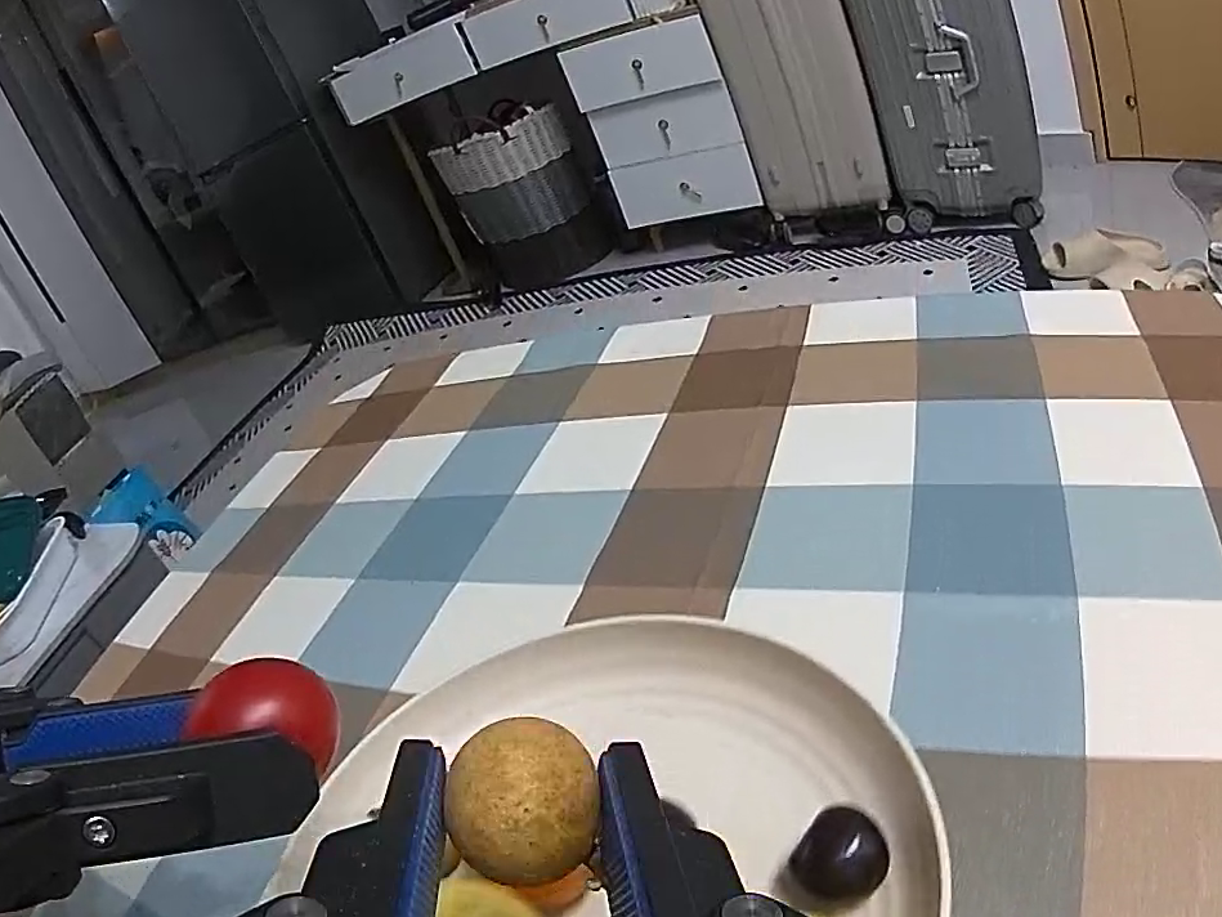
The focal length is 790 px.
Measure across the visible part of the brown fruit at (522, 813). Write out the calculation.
Actual size: about 2.9 cm
Opposite edges: (522, 715), (522, 889)
Size in pixels = 889 - 715 = 174 px
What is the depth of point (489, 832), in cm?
12.0
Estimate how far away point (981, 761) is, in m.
0.222
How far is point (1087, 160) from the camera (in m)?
1.662
